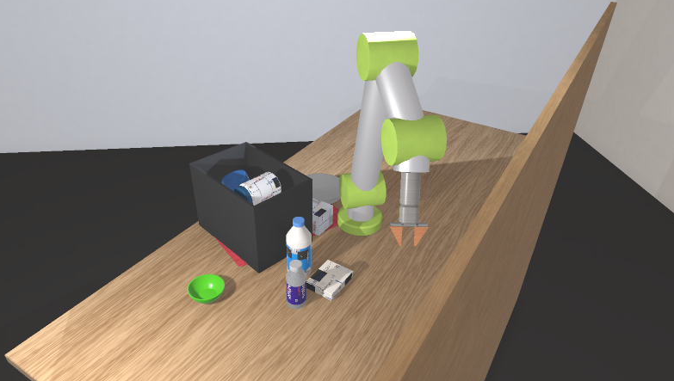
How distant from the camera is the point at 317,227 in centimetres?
143.5

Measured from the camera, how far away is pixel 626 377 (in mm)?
2128

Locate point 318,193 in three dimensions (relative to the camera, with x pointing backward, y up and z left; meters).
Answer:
(-1.639, -0.009, 0.065)

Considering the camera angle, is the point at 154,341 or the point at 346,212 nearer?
the point at 154,341

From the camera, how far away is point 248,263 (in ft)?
4.36

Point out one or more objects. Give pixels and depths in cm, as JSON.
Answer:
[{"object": "box", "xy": [329, 279], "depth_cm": 126.1}, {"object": "bottle", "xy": [296, 285], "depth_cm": 115.9}, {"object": "bowl", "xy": [206, 288], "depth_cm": 124.5}]

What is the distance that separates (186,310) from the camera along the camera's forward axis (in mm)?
1184

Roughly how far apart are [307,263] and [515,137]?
4.006 ft

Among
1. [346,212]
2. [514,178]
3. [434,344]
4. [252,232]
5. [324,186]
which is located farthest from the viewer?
[324,186]

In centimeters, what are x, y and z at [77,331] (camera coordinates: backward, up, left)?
(-111.9, -33.4, 61.5)

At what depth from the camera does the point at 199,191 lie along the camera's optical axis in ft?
4.53

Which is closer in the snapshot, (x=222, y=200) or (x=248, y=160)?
(x=222, y=200)

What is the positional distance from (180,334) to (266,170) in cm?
54.0

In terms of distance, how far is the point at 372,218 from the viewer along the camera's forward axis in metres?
1.47

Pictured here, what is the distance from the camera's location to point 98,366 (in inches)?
40.96

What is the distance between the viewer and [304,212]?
134.0 centimetres

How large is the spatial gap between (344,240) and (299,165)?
1.539 feet

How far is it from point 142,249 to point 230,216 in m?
1.68
